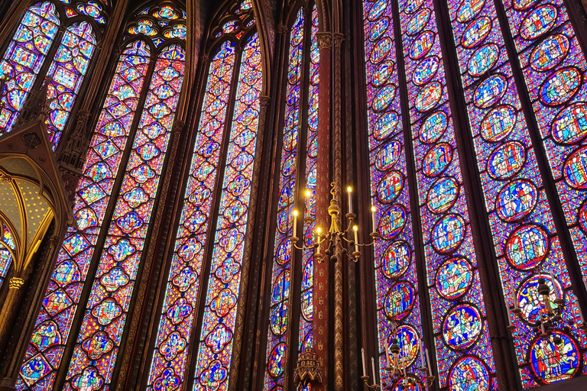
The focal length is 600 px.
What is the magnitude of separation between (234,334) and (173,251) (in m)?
3.29

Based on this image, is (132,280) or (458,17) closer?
(458,17)

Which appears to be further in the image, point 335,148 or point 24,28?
point 24,28

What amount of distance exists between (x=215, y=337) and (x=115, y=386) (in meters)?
2.20

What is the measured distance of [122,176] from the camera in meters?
14.6

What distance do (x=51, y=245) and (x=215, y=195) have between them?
3.63 meters

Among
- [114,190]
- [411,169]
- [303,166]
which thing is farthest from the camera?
[114,190]

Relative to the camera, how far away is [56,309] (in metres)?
12.5

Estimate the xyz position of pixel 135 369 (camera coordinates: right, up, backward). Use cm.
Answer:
(-311, -342, -1180)

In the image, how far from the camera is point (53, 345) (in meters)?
12.1

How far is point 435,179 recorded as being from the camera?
9.35 metres

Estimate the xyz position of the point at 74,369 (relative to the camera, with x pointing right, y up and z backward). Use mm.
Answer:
(-4349, -3469, -11898)

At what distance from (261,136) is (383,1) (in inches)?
153

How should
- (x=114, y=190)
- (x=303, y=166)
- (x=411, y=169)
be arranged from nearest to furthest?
(x=411, y=169) → (x=303, y=166) → (x=114, y=190)

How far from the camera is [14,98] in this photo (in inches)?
567

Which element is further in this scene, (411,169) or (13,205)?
(13,205)

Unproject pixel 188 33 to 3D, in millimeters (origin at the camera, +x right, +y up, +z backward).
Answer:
(-2842, 4372, -16203)

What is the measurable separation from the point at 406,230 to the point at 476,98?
238 centimetres

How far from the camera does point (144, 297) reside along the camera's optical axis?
12570mm

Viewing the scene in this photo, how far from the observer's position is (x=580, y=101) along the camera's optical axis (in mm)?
8109

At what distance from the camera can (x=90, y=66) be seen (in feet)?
52.5

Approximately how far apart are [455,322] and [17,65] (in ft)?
40.6

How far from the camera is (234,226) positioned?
42.1 feet
